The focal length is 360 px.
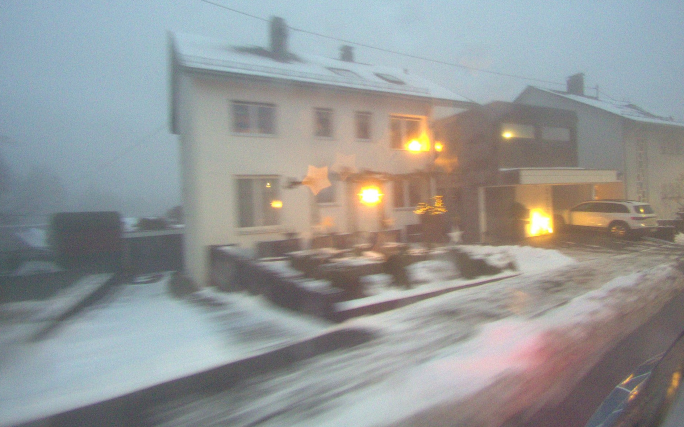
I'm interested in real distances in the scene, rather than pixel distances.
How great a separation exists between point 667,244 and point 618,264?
841 cm

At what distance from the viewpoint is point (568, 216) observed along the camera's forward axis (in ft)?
59.9

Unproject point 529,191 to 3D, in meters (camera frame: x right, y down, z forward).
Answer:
(8.71, -1.01, 16.75)

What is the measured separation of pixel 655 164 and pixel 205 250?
25.9m

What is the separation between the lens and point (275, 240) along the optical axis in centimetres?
1359

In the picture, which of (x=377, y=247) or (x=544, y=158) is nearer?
(x=377, y=247)

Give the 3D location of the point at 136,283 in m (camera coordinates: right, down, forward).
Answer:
(-10.34, 3.40, 18.09)

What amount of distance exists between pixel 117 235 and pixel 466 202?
20086 mm

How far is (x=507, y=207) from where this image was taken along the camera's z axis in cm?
1622

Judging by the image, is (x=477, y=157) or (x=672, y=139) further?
(x=672, y=139)

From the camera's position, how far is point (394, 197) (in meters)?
17.1

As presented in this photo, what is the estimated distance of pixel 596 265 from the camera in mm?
9464

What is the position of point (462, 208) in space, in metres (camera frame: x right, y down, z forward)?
(6.33, -0.27, 19.02)

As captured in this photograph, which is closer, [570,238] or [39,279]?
[39,279]

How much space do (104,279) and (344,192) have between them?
31.1 ft

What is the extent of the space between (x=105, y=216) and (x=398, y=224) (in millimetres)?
17028

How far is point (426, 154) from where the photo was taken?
17985mm

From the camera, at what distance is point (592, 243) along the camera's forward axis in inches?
566

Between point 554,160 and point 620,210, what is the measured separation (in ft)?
12.8

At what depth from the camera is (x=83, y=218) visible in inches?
806

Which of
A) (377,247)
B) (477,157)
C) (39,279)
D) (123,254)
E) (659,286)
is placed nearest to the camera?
(39,279)

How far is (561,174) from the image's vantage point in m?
14.5

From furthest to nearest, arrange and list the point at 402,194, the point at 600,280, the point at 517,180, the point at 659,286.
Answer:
the point at 402,194 → the point at 517,180 → the point at 600,280 → the point at 659,286
